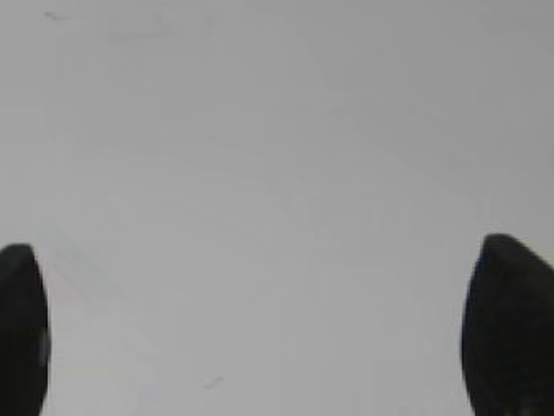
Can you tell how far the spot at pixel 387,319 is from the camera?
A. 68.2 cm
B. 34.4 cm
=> B
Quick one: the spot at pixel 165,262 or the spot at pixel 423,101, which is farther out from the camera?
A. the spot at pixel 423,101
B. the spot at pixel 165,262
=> A
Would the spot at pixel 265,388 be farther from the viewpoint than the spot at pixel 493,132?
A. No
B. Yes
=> A
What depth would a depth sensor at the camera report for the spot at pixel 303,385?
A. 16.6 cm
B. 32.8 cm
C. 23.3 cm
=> B
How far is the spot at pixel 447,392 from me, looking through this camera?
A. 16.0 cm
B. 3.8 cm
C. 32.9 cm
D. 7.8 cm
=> C
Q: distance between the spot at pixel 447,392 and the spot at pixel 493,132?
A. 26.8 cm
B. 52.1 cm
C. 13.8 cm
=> C
